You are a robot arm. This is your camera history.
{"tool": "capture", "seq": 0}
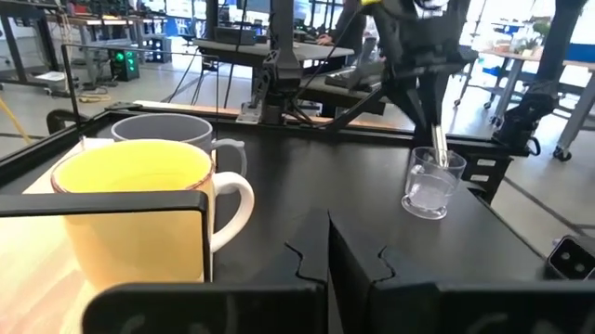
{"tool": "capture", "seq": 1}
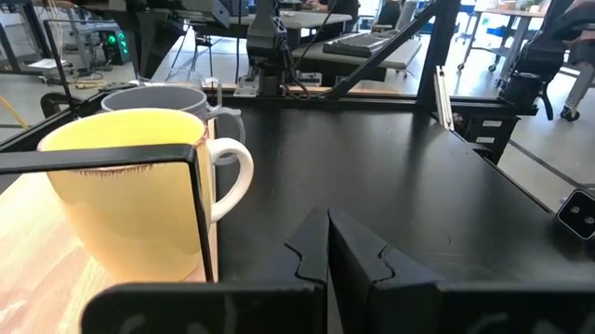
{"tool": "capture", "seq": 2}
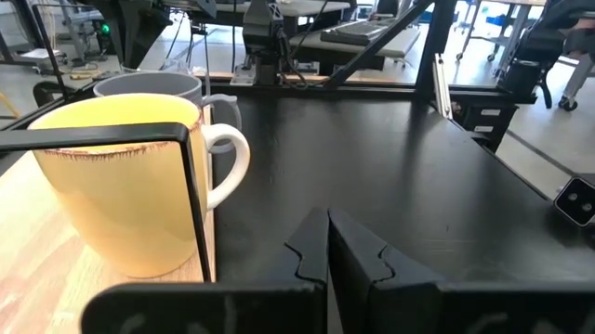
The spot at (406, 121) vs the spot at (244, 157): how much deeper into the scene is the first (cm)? 35.0
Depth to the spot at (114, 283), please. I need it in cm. 19.7
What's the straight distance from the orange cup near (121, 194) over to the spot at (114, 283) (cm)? 8.5
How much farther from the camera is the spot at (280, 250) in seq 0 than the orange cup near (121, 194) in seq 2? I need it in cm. 19.4
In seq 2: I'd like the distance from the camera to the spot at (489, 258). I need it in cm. 29.6
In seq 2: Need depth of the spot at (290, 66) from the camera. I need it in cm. 68.2
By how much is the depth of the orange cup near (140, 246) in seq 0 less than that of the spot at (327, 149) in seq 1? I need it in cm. 33.6
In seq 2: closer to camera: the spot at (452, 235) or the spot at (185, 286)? spot at (185, 286)
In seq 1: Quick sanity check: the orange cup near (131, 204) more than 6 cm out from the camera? Yes
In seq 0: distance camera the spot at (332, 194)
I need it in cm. 47.1
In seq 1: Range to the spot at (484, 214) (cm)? 37.3
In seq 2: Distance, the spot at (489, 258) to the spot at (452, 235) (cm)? 3.9
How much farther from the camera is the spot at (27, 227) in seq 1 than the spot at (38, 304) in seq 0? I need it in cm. 4.0
